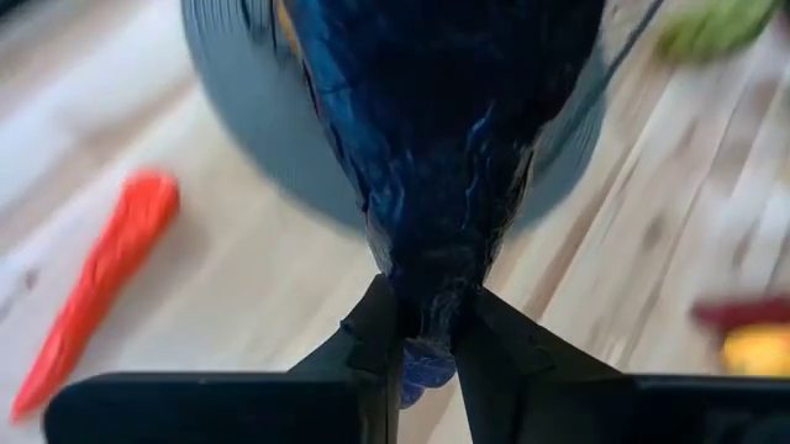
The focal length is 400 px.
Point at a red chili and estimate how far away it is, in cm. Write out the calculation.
Location: (106, 278)
Edges: (41, 407), (163, 170)
Size in pixels = √((163 − 41)² + (407 − 170)²) = 267 px
Physical size ≈ 14.5 cm
Distance = focal length × physical size / size in pixels = 400 × 14.5 / 267 = 21.7 cm
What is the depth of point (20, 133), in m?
0.230
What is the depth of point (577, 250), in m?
0.351
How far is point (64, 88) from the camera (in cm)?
24.0
